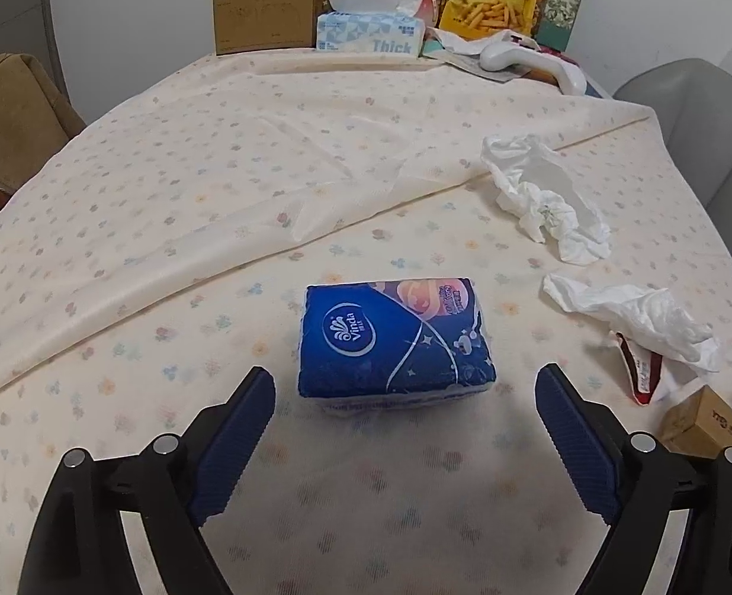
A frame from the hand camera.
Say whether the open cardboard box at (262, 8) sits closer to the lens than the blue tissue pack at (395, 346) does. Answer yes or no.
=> No
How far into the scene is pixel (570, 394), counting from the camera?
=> 9.0 centimetres
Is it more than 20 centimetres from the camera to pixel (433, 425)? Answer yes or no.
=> No
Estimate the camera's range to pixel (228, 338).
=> 16.0 centimetres
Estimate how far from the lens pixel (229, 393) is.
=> 14.4 centimetres
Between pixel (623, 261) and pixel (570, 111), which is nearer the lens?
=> Pixel (623, 261)
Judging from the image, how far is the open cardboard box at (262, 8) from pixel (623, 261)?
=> 55.0 centimetres
